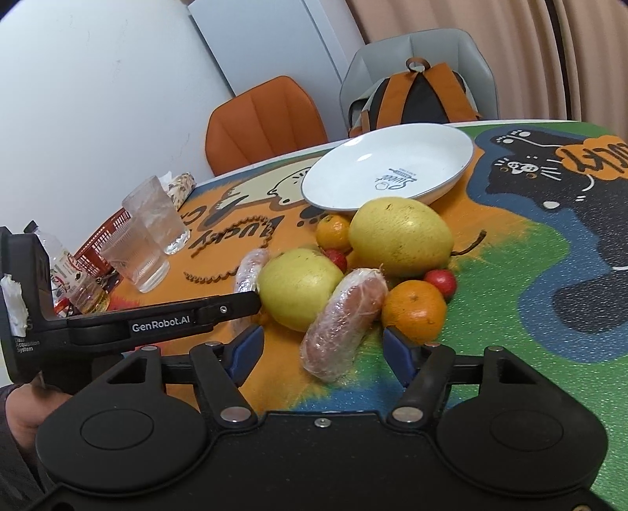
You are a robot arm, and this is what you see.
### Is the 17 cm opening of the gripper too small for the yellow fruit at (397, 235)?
no

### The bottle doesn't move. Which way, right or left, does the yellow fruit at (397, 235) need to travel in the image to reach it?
left

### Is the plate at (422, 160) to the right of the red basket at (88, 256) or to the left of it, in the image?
right

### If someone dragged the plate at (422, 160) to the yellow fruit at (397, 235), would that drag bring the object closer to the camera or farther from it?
closer

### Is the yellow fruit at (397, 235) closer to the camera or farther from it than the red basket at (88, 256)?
closer

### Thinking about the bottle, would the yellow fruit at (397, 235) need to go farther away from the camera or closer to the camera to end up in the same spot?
farther

